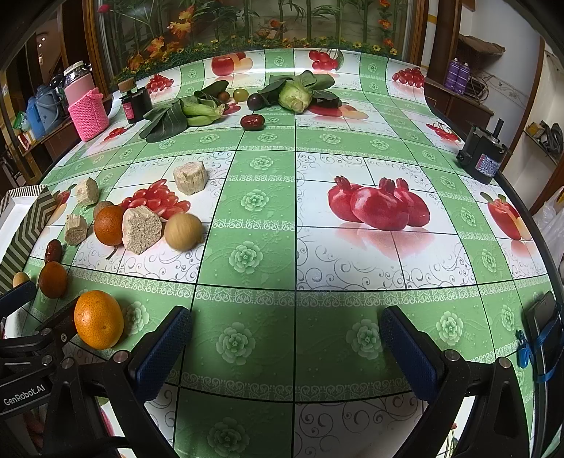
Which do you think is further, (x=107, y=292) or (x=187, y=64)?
(x=187, y=64)

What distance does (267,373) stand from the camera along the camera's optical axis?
9.1 centimetres

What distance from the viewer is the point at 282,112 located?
28.0cm

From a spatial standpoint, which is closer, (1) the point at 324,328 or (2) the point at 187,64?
(1) the point at 324,328

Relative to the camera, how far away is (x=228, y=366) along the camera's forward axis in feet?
0.303

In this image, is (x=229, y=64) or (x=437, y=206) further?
(x=229, y=64)

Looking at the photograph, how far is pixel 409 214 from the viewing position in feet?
0.511

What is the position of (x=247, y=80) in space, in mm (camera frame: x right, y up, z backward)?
(-71, 303, -382)

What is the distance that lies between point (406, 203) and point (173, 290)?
0.182 meters

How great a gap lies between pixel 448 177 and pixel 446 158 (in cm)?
5.1

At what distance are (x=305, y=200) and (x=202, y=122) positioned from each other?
0.190 m

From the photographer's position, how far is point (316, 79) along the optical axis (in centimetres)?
28.5

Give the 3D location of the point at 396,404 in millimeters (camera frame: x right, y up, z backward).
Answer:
(57, -85, -74)

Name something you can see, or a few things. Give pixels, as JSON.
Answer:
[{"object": "bright orange", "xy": [98, 320]}]

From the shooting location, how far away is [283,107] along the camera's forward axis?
29.6 cm

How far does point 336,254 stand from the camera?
134 mm

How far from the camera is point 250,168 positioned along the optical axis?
190mm

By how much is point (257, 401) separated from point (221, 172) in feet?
0.566
